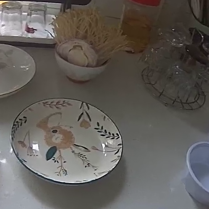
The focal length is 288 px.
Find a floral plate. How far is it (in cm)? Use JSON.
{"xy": [66, 140], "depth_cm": 49.5}
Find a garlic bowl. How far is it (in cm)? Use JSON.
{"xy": [80, 61], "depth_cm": 54.2}
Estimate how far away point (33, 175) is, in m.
0.451
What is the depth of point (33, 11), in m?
0.661
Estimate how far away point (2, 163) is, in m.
0.458
